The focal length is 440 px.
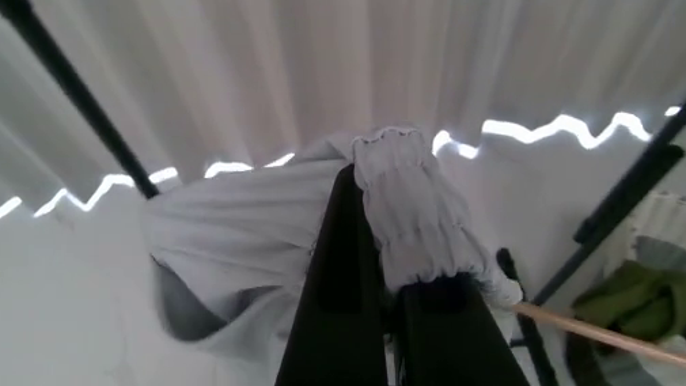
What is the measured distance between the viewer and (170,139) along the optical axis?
1.351m

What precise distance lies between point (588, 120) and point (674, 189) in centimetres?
34.2

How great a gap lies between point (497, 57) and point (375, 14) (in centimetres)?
38.7

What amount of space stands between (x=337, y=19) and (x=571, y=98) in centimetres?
86.4

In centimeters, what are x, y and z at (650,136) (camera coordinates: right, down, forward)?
(107.0, -19.7, 153.4)

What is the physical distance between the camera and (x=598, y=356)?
1007mm

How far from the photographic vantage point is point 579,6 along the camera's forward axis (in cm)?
116.0

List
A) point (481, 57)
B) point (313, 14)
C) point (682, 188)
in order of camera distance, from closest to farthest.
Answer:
1. point (313, 14)
2. point (481, 57)
3. point (682, 188)

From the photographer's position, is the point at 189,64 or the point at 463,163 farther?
the point at 463,163

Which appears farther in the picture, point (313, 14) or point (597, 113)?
point (597, 113)

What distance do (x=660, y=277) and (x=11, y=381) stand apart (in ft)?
5.230

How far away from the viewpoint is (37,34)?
1.220 feet

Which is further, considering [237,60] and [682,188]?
[682,188]

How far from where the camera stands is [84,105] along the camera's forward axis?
1.468ft

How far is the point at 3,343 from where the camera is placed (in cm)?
128.0

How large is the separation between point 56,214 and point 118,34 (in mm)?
784

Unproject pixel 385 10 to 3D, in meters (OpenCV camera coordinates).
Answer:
(0.108, -0.460, 1.099)

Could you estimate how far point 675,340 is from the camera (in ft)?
2.392

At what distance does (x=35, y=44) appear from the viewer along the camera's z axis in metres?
0.377

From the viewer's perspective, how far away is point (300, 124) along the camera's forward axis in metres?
1.384

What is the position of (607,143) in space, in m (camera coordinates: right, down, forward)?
(0.931, -0.174, 1.546)

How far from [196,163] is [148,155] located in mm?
150

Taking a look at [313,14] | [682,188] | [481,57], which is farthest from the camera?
[682,188]
